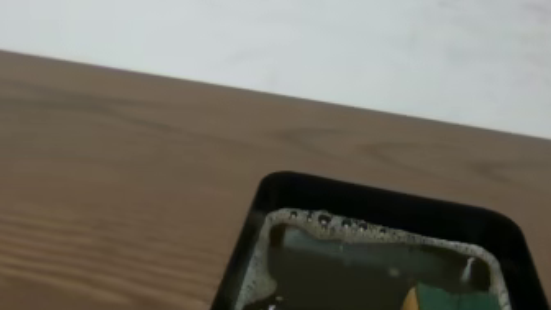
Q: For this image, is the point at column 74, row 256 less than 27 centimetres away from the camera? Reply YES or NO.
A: NO
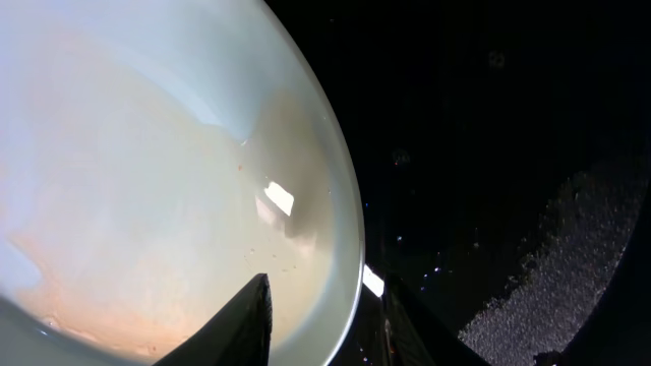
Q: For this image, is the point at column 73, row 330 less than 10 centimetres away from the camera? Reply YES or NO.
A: NO
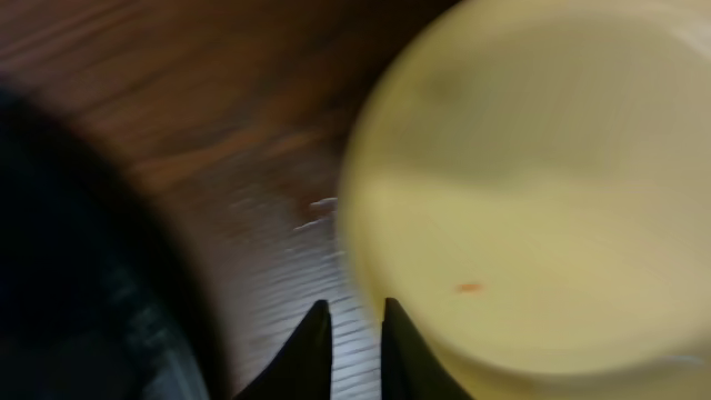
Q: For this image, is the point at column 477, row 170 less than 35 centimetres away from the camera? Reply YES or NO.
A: YES
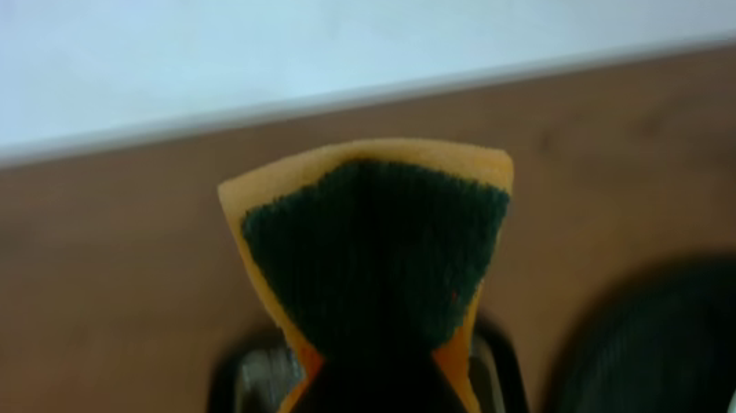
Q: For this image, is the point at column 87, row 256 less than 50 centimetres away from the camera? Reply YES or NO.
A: YES
